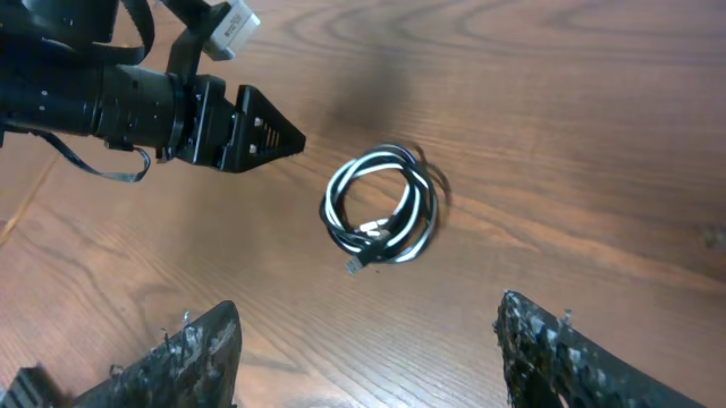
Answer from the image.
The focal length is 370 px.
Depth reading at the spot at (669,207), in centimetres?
28.0 centimetres
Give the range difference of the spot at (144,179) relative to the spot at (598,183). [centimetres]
30.7 centimetres
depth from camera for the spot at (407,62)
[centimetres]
45.3 centimetres
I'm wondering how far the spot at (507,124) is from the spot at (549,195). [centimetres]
8.6 centimetres
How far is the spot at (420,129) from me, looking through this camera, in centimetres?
40.8 centimetres
